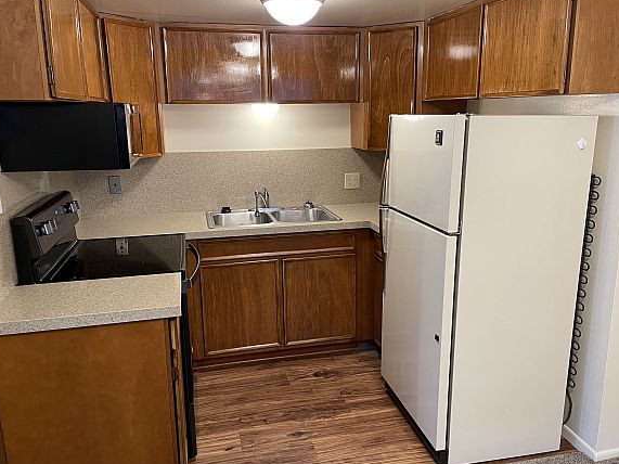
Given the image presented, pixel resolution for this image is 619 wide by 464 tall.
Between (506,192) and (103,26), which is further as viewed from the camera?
(103,26)

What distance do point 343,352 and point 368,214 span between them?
911mm

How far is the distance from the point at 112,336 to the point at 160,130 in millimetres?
1676

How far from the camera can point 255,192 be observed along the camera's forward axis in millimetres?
3578

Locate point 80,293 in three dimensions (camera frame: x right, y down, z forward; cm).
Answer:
(-84, 23, 195)

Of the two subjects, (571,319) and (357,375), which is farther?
(357,375)

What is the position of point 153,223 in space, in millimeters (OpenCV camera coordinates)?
(-958, -50, 3236)

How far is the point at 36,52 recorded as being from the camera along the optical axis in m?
1.62

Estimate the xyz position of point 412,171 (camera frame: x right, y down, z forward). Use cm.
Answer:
(46, -27, 236)

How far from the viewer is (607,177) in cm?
213

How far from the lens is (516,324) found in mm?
2214

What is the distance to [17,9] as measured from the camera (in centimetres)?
159

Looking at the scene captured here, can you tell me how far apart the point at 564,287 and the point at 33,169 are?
2180 mm

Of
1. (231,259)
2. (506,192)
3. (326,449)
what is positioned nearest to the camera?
(506,192)

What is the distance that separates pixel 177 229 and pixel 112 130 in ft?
3.54

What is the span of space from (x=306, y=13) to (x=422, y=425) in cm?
195

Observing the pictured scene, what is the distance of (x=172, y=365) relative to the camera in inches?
74.6

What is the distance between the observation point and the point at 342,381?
10.1 ft

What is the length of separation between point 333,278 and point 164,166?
132cm

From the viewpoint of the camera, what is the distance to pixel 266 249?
310 cm

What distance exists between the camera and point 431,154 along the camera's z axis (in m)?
2.16

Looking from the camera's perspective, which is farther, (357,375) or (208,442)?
(357,375)

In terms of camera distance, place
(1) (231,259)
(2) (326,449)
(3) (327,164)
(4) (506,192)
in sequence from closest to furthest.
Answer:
(4) (506,192), (2) (326,449), (1) (231,259), (3) (327,164)
